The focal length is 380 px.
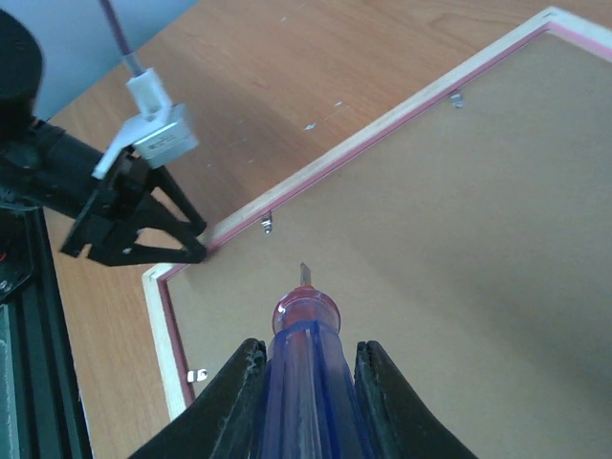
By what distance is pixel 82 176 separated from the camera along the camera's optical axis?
0.873 feet

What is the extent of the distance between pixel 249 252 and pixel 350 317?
0.113 metres

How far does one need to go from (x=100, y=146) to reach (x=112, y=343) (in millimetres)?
303

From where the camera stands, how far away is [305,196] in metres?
0.343

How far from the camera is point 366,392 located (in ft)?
0.223

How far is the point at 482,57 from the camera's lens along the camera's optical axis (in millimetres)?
340

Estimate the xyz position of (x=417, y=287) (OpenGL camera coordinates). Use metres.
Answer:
(0.079, -0.042, -0.264)

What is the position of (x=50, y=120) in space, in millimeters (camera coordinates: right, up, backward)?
(-430, 180, -623)

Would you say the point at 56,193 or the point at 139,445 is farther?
the point at 139,445

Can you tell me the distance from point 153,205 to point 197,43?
0.393 meters

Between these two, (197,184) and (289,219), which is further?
(197,184)

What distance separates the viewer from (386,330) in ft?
0.848

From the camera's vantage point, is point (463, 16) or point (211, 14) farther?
point (211, 14)

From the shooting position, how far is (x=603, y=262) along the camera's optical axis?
9.00 inches

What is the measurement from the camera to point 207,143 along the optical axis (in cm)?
43.5

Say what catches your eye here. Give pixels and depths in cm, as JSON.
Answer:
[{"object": "back panel", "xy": [459, 268], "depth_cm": 26.0}, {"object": "purple-handled screwdriver", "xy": [304, 325], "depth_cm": 9.6}]

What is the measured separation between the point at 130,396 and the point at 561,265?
0.338 m

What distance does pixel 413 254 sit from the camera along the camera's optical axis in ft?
0.910
